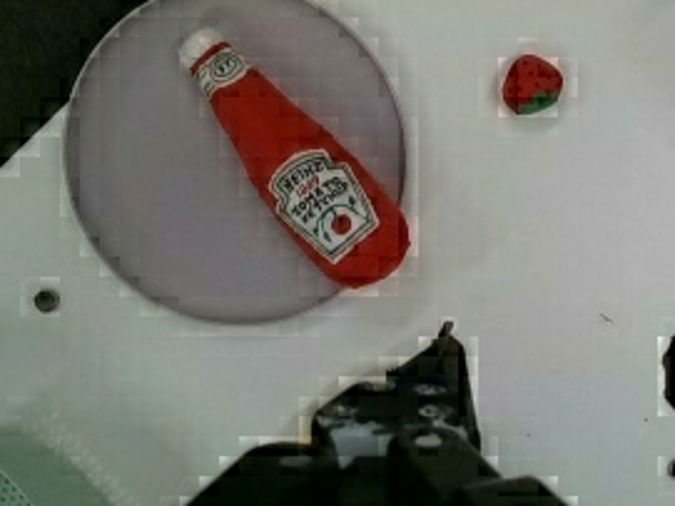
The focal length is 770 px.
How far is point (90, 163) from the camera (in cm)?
52.5
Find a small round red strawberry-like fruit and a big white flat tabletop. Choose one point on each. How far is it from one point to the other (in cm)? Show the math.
Small round red strawberry-like fruit: at (531, 83), depth ≈ 55.2 cm
Big white flat tabletop: at (628, 225), depth ≈ 56.4 cm
Offset in the image plane ≈ 12.5 cm
Depth offset = 56.4 - 55.2 = 1.2 cm
Distance = √(offset in the image plane² + depth offset²) = √(12.5² + 1.2²) = 12.6 cm
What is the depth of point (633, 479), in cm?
55.9
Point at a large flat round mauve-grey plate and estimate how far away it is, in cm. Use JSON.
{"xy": [143, 238], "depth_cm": 53.3}
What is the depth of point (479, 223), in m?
0.554
